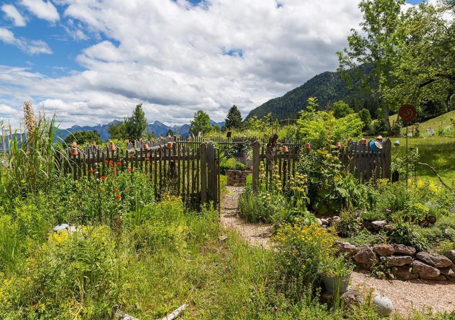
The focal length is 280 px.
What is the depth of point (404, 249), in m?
4.039
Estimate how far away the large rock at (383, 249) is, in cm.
405.9
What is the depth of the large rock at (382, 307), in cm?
301.2
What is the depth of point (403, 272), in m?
3.986
